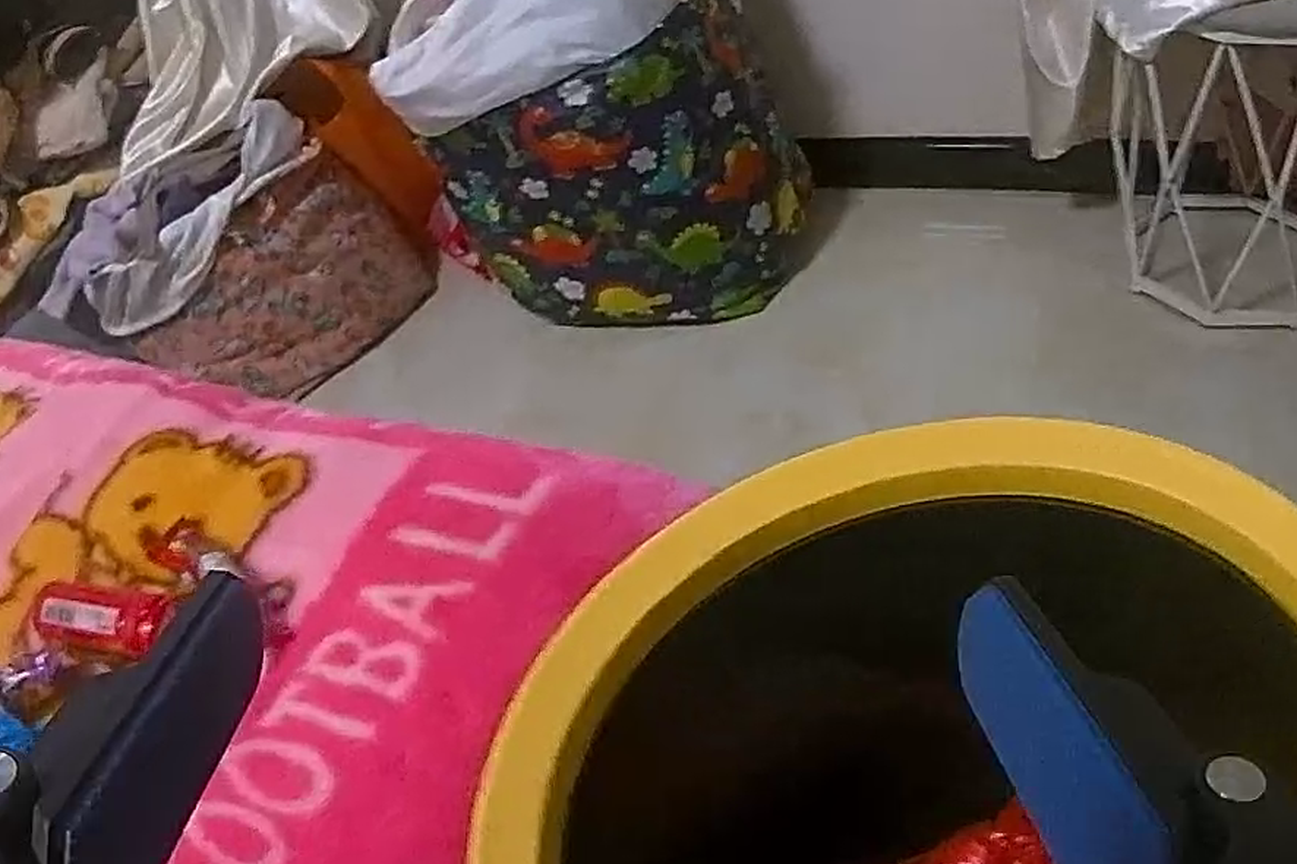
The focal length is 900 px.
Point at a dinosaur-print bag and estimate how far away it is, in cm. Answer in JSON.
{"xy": [646, 189], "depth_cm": 118.3}
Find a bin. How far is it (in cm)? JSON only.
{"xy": [744, 725], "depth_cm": 30.3}
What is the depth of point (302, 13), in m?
1.62
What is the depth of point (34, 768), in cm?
6.8
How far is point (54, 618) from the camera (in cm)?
35.4
